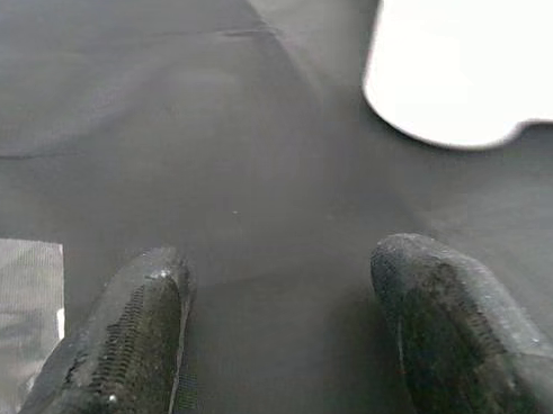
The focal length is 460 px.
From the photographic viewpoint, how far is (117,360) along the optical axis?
6.3 centimetres

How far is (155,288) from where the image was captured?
7.7 cm

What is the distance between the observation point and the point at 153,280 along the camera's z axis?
7.9 centimetres

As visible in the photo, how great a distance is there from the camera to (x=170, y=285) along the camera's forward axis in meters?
0.080

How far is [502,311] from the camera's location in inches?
2.63

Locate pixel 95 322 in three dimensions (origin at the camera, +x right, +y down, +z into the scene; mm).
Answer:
(-27, 17, 68)

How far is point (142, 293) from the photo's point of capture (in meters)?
0.075

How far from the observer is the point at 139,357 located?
0.213 ft

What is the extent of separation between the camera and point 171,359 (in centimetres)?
7.4

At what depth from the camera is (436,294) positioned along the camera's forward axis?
72 mm
